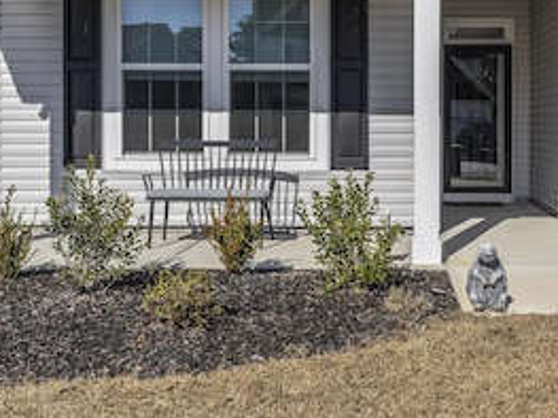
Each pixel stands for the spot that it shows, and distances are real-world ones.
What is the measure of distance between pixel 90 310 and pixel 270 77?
3441 millimetres

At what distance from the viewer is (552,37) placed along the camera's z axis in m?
7.87

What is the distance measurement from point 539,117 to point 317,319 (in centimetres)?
548

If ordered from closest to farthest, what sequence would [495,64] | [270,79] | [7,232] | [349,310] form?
[349,310], [7,232], [270,79], [495,64]

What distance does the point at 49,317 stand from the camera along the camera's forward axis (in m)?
4.58

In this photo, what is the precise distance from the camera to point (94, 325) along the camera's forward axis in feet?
14.4

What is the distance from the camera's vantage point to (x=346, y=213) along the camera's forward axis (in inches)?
196

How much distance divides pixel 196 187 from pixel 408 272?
2867mm

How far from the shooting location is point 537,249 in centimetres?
614

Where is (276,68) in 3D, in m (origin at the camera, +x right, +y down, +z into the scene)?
(-0.01, -1.42, 7.26)

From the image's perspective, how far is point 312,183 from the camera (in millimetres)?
7377

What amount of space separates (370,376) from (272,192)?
3.48 metres

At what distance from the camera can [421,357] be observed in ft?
12.1

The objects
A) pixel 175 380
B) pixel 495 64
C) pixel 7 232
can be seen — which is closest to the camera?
pixel 175 380

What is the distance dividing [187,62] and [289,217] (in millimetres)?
1869

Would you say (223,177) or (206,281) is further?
(223,177)

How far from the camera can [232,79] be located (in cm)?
733

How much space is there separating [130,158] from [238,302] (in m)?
3.36

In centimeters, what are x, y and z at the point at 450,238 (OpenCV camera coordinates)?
(161, 28, 660)

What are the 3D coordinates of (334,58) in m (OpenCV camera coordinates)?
(0.55, -1.50, 7.08)

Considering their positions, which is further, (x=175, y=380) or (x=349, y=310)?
(x=349, y=310)

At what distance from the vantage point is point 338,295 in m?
4.74

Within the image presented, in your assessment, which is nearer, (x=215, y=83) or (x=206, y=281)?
(x=206, y=281)
